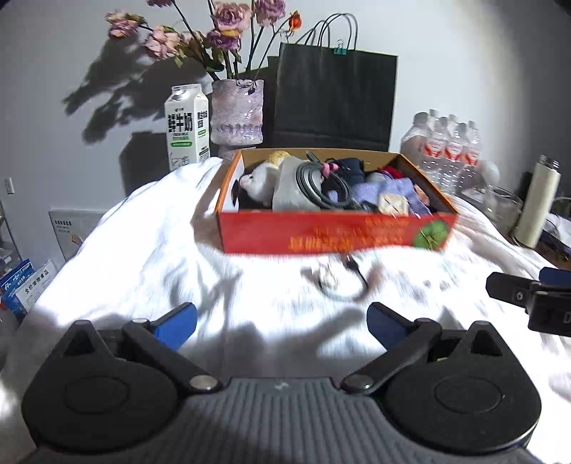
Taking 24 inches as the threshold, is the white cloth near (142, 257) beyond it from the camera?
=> Nope.
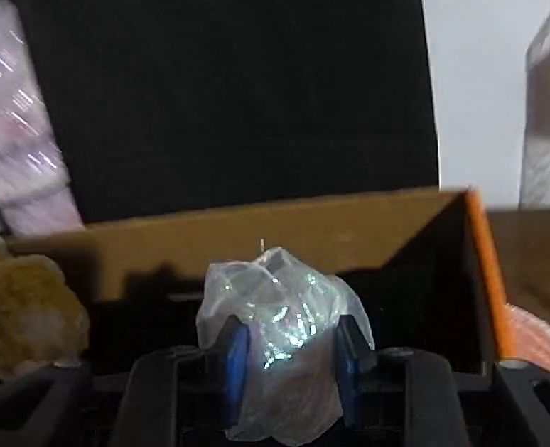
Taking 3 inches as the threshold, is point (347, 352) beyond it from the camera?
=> Yep.
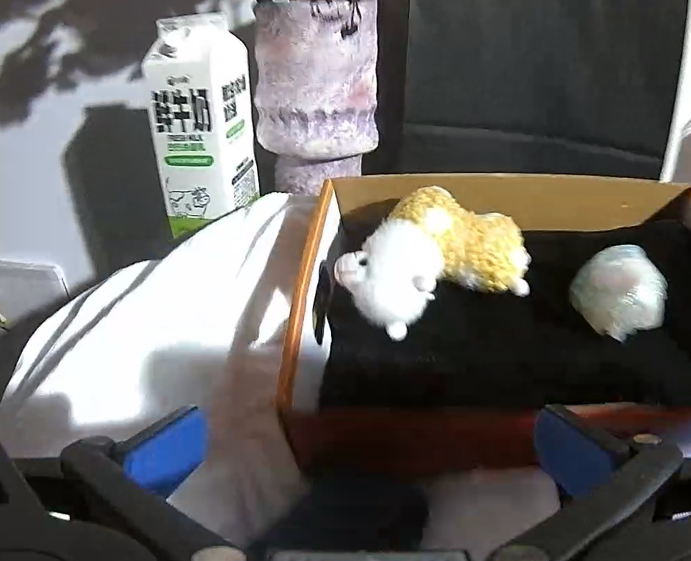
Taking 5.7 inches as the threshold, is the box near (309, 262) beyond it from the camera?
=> Yep.
